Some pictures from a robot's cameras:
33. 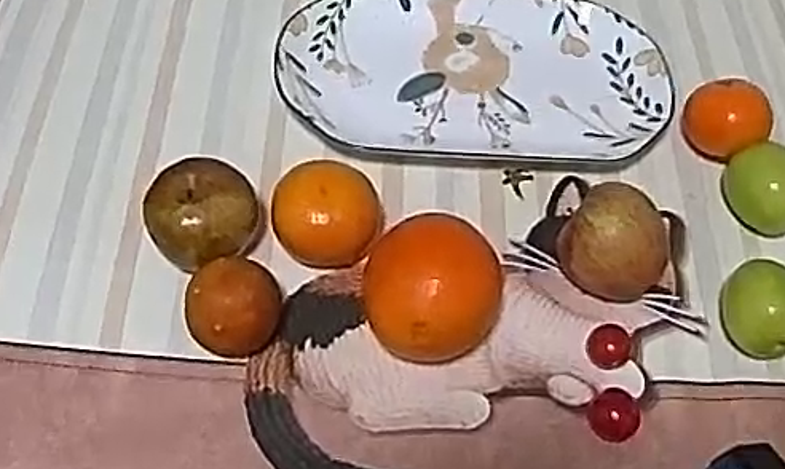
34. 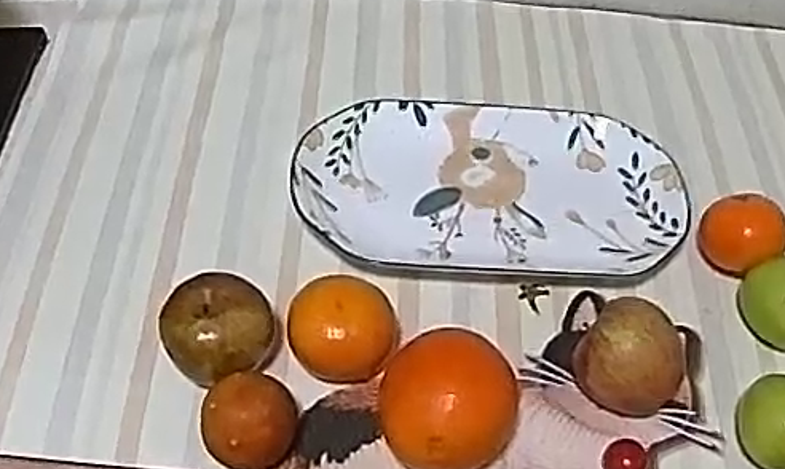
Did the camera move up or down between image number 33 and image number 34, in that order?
Up

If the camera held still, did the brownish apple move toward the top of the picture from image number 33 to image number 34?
No

